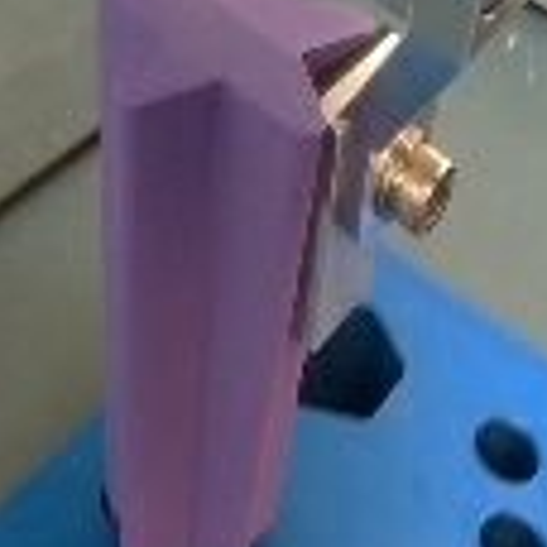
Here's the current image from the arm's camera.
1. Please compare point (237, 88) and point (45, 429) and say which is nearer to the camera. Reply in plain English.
Pretty sure it's point (237, 88).
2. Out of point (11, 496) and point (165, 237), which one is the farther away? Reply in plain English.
Point (11, 496) is more distant.
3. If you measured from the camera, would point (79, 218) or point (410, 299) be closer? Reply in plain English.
Pretty sure it's point (410, 299).
